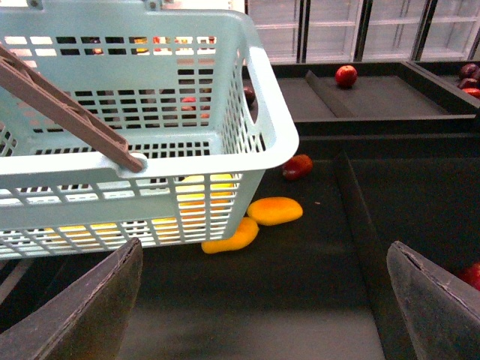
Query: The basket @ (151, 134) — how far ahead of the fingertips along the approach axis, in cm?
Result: approx. 38.6cm
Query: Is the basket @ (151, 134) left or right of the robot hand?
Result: left
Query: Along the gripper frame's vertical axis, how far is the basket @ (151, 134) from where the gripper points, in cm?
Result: 10.5cm down
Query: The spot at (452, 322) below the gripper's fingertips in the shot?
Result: yes
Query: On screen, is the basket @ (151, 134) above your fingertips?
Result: yes
